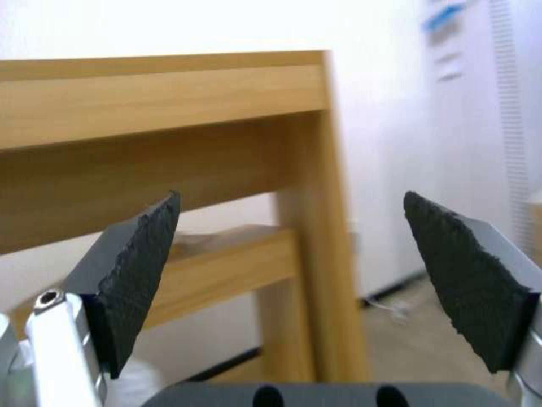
### Let me know the depth of point (390, 185).
Options: 1636mm | 809mm
1636mm

### Which is nearest the camera out of point (415, 59) and point (467, 154)?
Options: point (415, 59) | point (467, 154)
point (467, 154)

### Which is closer: point (261, 138), point (464, 182)?
Options: point (464, 182) | point (261, 138)
point (261, 138)

